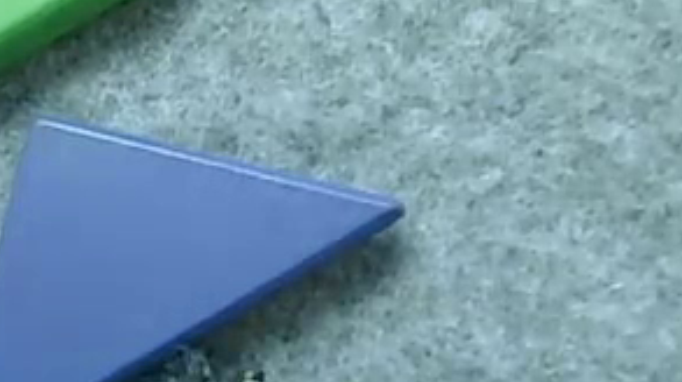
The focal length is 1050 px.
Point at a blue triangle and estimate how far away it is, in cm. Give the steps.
Pixel: (138, 241)
Endpoints: (40, 122), (175, 348)
Size in the image = √((175 - 40)² + (348 - 122)²) = 263 px
Actual size ≈ 3.3 cm
Depth = focal length · actual size / size in the image = 1050 · 3.3 / 263 = 13.2 cm
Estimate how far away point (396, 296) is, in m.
0.133
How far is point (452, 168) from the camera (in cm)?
13.4
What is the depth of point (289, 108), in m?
0.137
